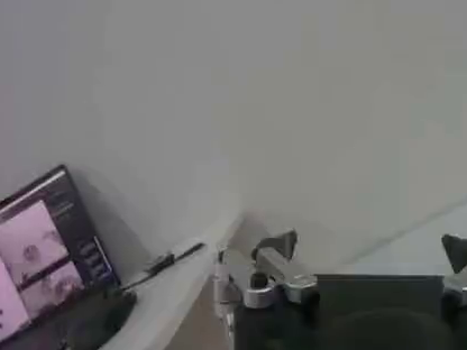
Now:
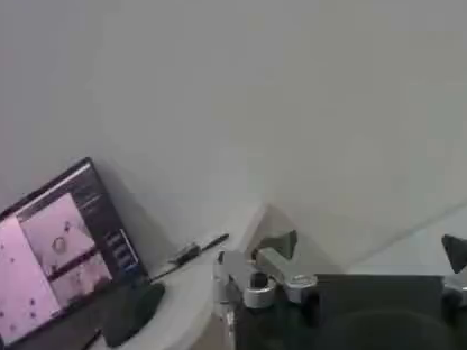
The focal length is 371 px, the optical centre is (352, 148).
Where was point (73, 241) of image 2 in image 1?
[45, 249]
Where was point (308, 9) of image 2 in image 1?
[286, 21]
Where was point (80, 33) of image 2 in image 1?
[56, 39]
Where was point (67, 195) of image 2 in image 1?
[40, 203]
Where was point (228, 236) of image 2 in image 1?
[202, 245]
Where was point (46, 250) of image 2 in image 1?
[17, 259]
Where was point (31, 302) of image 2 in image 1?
[0, 312]
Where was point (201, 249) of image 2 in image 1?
[176, 258]
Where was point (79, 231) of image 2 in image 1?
[51, 239]
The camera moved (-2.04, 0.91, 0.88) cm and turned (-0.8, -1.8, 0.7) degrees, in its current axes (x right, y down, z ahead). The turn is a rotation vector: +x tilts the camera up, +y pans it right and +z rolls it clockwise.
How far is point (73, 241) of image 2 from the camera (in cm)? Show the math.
Match in image 1: (45, 249)
Lens distortion: small
With the camera's turn undone = (45, 249) rotated by (0.8, 1.8, -0.7) degrees = (66, 245)
Parallax in x = 66 − 73 = -7 px, too small to triangulate
Depth by eye ≈ 69.3 cm
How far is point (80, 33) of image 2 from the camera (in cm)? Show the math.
Match in image 1: (56, 39)
Lens distortion: small
With the camera's turn undone = (56, 39) rotated by (0.8, 1.8, -0.7) degrees = (72, 40)
Parallax in x = 72 − 80 = -8 px, too small to triangulate
Depth by eye ≈ 62.4 cm
